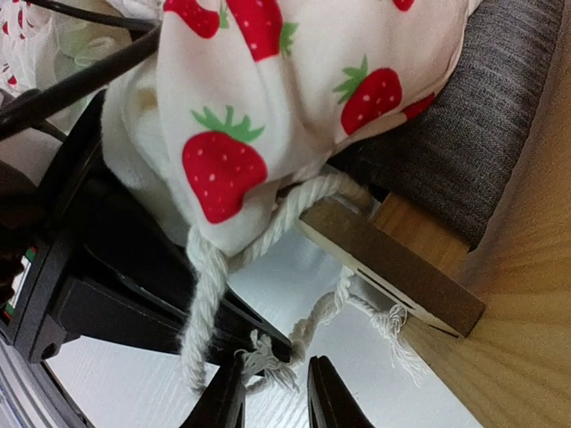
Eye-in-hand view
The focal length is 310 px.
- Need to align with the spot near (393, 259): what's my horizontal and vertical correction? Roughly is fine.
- Right 1 inch, up 2 inches.
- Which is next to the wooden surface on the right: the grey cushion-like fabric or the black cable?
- The grey cushion-like fabric.
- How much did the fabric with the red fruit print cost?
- Can't tell from the photo.
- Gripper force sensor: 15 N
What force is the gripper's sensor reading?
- The gripper's force sensor reads 15 N.
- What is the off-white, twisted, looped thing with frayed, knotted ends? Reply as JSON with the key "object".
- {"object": "rope"}
